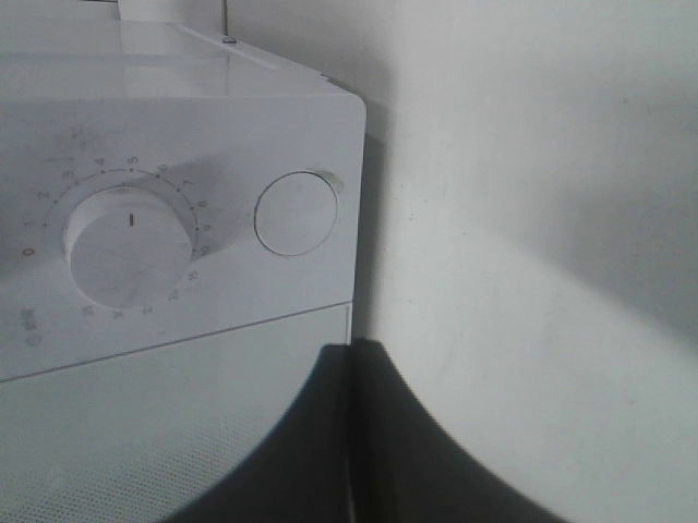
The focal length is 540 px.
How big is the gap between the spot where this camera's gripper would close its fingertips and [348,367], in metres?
0.020

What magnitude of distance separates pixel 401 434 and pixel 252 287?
146 millimetres

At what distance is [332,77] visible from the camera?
0.268m

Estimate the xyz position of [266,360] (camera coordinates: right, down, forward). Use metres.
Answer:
(-0.036, 0.052, 0.237)

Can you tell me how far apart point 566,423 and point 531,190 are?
7.0cm

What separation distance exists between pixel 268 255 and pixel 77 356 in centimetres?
7.6

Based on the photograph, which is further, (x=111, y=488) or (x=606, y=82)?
(x=111, y=488)

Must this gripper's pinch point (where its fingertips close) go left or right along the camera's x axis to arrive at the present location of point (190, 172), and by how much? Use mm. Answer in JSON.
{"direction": "left", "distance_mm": 55}

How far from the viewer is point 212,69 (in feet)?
0.758

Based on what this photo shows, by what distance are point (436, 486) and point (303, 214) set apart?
0.512ft

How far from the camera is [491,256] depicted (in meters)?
0.183

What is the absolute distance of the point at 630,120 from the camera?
0.133m

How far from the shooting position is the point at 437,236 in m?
0.209

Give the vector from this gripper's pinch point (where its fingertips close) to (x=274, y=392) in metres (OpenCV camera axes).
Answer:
(-0.034, 0.038, 0.127)

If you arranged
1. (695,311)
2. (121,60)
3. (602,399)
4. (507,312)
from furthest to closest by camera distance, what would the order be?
(121,60) > (507,312) > (602,399) > (695,311)

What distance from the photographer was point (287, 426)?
3.23 inches

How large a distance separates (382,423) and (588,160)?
0.098 m

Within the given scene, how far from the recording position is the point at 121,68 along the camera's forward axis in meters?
0.216

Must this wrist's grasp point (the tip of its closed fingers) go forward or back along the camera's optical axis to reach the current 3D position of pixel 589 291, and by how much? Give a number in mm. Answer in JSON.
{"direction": "forward", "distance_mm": 29}

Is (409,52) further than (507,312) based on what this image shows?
Yes

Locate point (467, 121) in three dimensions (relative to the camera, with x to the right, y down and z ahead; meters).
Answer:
(0.040, -0.040, 0.186)

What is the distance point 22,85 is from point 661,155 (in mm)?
183

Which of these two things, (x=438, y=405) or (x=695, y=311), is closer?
(x=695, y=311)

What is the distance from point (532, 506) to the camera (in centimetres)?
6.3

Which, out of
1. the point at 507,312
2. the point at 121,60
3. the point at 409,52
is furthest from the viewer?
the point at 121,60

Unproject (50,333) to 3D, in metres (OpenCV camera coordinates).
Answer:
(-0.102, 0.032, 0.187)

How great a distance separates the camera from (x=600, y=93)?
0.139 metres
